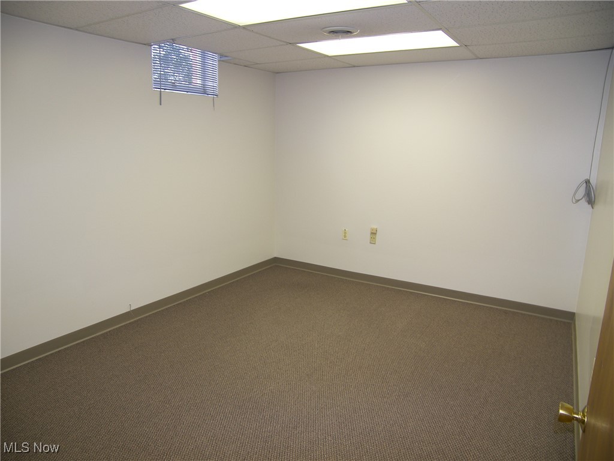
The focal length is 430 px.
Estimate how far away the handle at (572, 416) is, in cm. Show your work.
Edge pixels: (557, 413), (586, 419)
Physical size ≈ 7.2 cm
Size in the image = √((586 - 557)² + (419 - 413)²) = 30 px
Depth = focal length × physical size / size in the image = 430 × 7.2 / 30 = 103.2 cm
